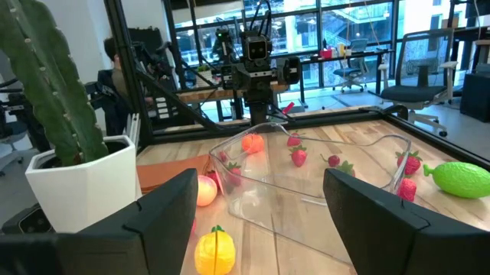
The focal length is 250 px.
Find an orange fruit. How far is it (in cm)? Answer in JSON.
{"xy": [253, 140], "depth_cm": 50.6}
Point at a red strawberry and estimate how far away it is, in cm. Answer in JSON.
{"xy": [414, 160], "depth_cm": 44.7}
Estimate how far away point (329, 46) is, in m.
3.654
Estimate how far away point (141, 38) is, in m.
3.458
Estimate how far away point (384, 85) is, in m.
3.193
